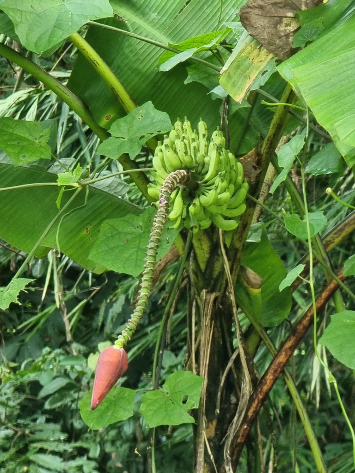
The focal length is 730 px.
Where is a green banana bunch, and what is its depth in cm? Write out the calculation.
Location: (207, 178)
Endpoints: (174, 124), (224, 230)
Span in pixels = √((224 - 174)² + (230 - 124)²) = 117 px
True span ≈ 40.4 cm
Depth = focal length · true span / span in pixels = 730 · 40.4 / 117 = 252.1 cm
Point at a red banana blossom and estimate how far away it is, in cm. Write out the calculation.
Location: (107, 372)
Endpoints: (92, 409), (119, 348)
Span in pixels = √((119 - 92)² + (409 - 348)²) = 67 px
True span ≈ 17.7 cm
Depth = focal length · true span / span in pixels = 730 · 17.7 / 67 = 192.9 cm
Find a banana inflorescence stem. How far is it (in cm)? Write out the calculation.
Location: (153, 251)
Endpoints: (121, 347), (177, 171)
Span in pixels = √((177 - 121)² + (347 - 171)²) = 185 px
True span ≈ 50.0 cm
Depth = focal length · true span / span in pixels = 730 · 50.0 / 185 = 197.3 cm
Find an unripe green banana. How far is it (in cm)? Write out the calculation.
Location: (213, 165)
Endpoints: (209, 180), (216, 146)
Span in pixels = √((216 - 209)² + (180 - 146)²) = 35 px
True span ≈ 11.7 cm
Depth = focal length · true span / span in pixels = 730 · 11.7 / 35 = 244.0 cm
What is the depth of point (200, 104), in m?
3.116
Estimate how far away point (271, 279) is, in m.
3.214
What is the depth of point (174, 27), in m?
3.094
